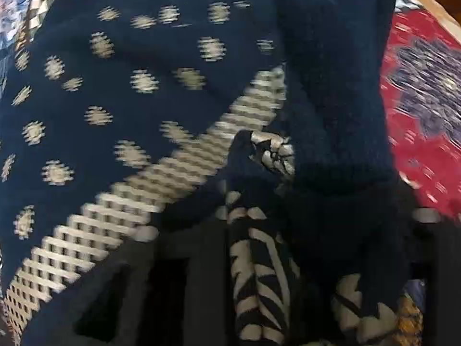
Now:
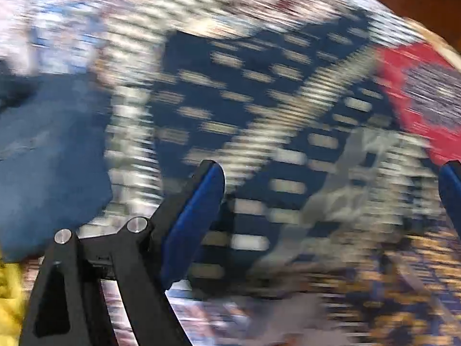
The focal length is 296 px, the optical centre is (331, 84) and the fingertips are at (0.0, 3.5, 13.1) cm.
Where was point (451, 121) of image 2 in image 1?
[457, 129]
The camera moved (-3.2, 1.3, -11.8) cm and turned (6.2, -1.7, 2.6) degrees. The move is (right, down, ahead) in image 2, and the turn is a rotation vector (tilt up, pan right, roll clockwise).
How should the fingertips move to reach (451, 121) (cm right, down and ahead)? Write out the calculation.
In image 1: (457, 129)
Lens distortion: large, but it has little effect on this depth
Corrected for the turn = (457, 129) rotated by (-6.2, 1.7, -2.6) degrees = (473, 157)
Shift in y = 157 − 121 = 36 px
Pixels from centre = 157 − 84 = 73 px
Depth = (focal length × move down − pixels from centre × move ahead) / shift = (296 × 1.3 − 73 × (-11.8)) / 36 = (384.8 − (-861.4)) / 36 = 1246.2 / 36 = 34.6 cm
Right of the camera ≈ 15.0 cm
Down from the camera ≈ 4.6 cm
Offset = (right, down, depth) − fingertips = (15.0, 4.6, 34.6) − (0.0, 3.5, 13.1) = (15.0, 1.1, 21.5) cm
Would the fingertips close on that exact spot? no
